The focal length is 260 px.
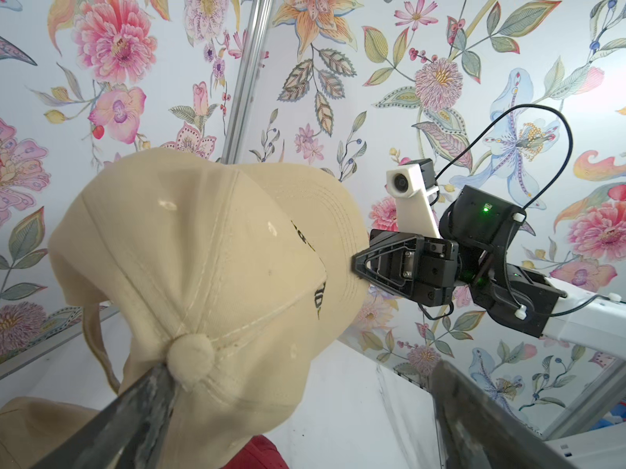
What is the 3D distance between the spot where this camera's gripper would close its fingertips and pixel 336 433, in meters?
0.510

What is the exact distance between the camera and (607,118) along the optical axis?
508 millimetres

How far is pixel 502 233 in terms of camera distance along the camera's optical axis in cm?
30.9

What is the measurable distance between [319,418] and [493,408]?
53.0 cm

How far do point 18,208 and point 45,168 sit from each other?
6.5cm

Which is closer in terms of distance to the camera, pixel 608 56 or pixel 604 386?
pixel 608 56

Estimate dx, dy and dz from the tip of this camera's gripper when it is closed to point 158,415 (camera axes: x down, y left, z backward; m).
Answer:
(0.007, 0.047, 0.011)

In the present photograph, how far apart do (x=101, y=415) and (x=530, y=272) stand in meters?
0.432

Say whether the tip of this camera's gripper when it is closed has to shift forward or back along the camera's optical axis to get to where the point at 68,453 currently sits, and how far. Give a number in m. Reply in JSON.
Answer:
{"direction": "back", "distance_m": 0.038}

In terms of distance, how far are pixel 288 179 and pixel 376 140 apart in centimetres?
47.7

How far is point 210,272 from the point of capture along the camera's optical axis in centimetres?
9.8

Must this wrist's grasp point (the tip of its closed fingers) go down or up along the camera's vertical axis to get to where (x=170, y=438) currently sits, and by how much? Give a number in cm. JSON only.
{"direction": "down", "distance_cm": 2.0}

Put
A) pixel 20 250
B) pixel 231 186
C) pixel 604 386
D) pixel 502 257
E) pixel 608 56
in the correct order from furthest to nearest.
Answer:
pixel 604 386, pixel 608 56, pixel 20 250, pixel 502 257, pixel 231 186

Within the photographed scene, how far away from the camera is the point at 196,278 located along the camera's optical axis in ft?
0.313

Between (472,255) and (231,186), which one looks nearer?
(231,186)

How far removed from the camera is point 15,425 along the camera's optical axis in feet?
0.854

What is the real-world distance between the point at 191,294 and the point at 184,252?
0.015 meters

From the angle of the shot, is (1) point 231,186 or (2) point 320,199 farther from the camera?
(2) point 320,199

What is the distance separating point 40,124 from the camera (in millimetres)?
353

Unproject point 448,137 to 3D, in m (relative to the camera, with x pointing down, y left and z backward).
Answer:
(-0.204, -0.301, -0.596)

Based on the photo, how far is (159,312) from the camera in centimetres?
9.0

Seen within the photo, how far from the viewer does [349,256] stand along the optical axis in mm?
260

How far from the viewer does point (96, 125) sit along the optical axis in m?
0.421

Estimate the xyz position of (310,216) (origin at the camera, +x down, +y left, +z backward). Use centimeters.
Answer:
(-1.6, 0.3, -23.7)

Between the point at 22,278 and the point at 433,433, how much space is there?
818mm

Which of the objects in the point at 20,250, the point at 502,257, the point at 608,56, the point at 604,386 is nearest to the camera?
the point at 502,257

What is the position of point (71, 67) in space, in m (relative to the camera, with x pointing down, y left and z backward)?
(-0.226, 0.348, -0.361)
